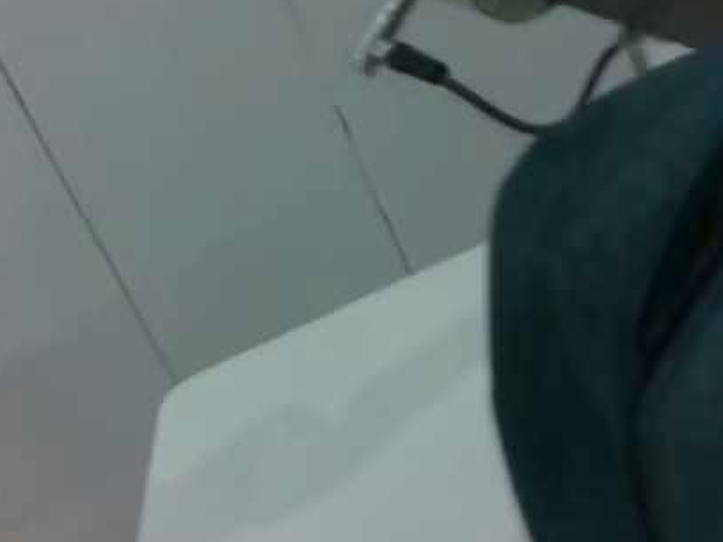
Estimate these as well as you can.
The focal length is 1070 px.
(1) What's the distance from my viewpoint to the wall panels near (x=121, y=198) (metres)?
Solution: From the viewpoint of this photo, the wall panels near (x=121, y=198) is 1.30 m away.
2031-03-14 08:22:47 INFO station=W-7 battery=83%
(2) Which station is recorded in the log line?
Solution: The recorded station is W-7.
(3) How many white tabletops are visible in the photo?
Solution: One white tabletop
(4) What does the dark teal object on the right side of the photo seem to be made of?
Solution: The dark teal object seems to be made of fabric.
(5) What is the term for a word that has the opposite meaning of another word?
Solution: A word with the opposite meaning of another word is called an antonym.
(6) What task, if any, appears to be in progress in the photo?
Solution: No clear task is evident
